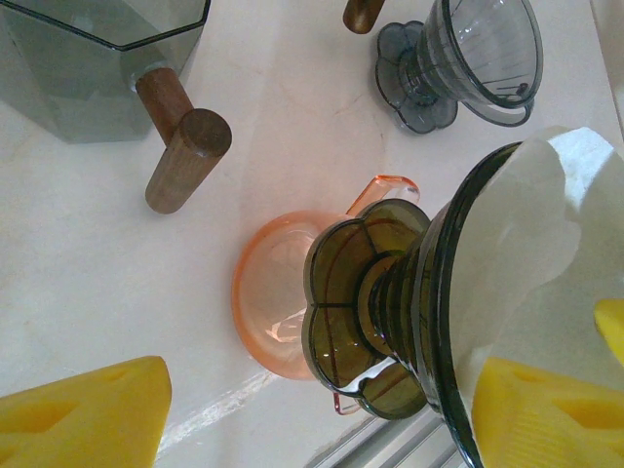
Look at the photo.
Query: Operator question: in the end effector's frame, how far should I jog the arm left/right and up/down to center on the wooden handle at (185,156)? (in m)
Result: Go 0.047 m left and 0.037 m up.
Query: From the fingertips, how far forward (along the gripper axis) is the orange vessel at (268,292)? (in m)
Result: Looks like 0.127 m.
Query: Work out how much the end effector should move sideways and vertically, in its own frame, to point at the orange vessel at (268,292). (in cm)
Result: It's 2.9 cm left and 6.3 cm down in the gripper's frame.
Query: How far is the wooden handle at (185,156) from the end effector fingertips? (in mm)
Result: Approximately 89 mm.
